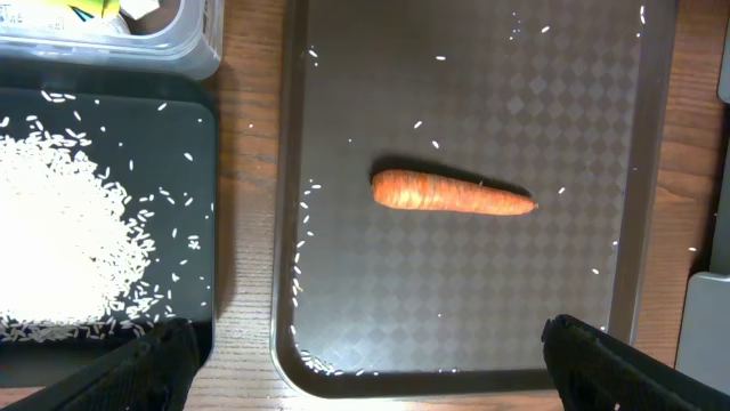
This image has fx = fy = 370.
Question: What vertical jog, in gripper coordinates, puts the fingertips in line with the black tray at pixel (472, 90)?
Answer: The up/down move of the end effector in its own frame that lines it up with the black tray at pixel (472, 90) is 1.1 inches up.

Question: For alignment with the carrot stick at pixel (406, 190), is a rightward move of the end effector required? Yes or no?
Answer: yes

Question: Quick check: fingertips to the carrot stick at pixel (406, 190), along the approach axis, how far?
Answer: Something like 6.8 inches.

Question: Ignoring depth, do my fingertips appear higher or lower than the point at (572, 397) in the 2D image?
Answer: In the 2D image, the fingertips appear higher than the point at (572, 397).

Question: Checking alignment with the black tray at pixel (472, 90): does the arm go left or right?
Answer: Should be right.

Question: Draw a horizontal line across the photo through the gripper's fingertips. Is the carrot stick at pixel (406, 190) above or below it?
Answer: In the photo, the carrot stick at pixel (406, 190) is above the gripper's fingertips.

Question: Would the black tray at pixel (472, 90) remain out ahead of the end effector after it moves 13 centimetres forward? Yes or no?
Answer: yes

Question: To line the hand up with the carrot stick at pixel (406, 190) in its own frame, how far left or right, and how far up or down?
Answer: Move the gripper 1.1 inches to the right and 1.3 inches down.

